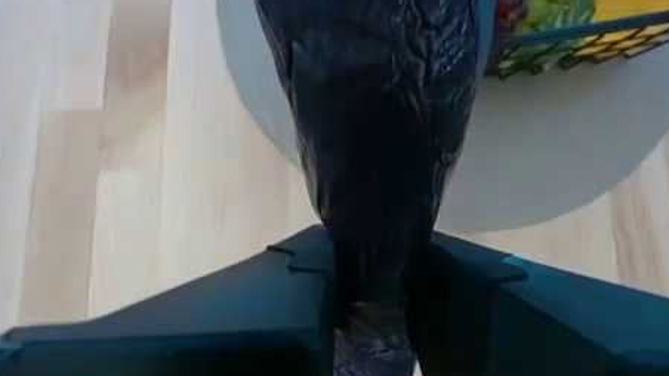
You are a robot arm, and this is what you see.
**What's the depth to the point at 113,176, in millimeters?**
358 mm

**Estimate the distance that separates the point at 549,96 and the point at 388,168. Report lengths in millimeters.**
338 mm

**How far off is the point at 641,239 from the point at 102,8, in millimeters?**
452 mm

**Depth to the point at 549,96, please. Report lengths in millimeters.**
368 mm

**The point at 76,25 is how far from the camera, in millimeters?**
375 mm

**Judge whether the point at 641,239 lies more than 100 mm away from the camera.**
yes

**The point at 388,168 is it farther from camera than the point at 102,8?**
no

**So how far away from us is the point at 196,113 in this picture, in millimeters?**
367 mm

